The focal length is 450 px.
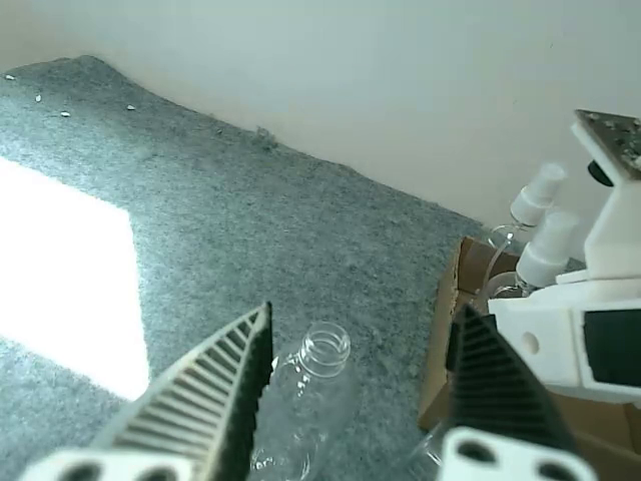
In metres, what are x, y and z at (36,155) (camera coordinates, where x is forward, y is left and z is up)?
(0.422, 0.263, 0.081)

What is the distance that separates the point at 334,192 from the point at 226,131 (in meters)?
0.158

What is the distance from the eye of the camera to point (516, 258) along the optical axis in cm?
37.6

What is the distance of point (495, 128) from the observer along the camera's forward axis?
457mm

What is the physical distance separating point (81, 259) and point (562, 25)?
438 mm

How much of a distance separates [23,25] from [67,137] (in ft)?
0.826

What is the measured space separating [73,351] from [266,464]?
0.138m

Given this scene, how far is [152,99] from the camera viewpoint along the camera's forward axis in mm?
552

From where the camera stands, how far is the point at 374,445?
0.916ft

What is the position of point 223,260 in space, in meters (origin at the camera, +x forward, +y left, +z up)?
(0.372, 0.078, -0.014)

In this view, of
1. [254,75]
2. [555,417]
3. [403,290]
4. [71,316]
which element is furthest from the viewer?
[254,75]

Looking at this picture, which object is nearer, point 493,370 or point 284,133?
point 493,370

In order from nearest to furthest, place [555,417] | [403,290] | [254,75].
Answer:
[555,417] → [403,290] → [254,75]

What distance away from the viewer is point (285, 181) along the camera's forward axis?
0.484 meters

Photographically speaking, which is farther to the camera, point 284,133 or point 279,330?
point 284,133

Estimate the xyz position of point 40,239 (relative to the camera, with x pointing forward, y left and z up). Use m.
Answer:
(0.345, 0.211, 0.002)

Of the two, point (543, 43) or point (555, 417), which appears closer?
point (555, 417)

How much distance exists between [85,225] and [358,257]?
231 millimetres

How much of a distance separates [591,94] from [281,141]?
0.321 metres

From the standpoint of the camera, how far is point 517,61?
417mm

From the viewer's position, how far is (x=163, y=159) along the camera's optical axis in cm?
46.3

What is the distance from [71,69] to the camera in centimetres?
54.7

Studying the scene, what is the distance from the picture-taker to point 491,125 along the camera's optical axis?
0.456 meters
